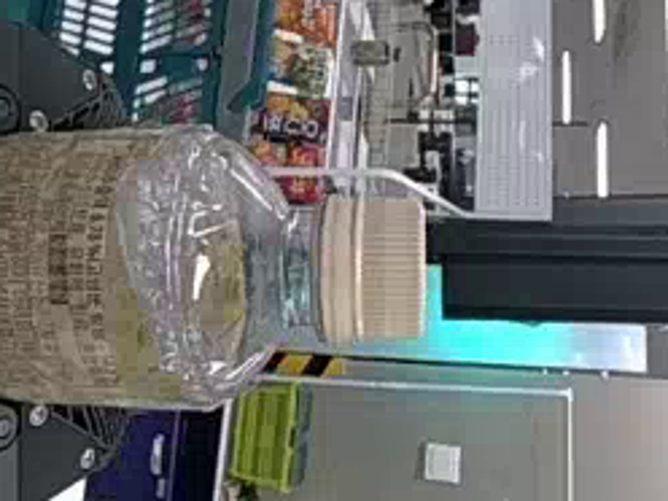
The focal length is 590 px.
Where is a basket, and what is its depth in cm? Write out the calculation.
Position in the image: (273, 421)
Edges: (266, 487), (278, 383)
Span in pixels = √((278 − 266)² + (487 − 383)²) = 105 px
Real span ≈ 33.5 cm
Distance = focal length × real span ÷ span in pixels = 590 × 33.5 ÷ 105 = 188.2 cm
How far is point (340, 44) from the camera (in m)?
1.46
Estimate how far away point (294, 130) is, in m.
1.63
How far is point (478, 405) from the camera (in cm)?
212.5
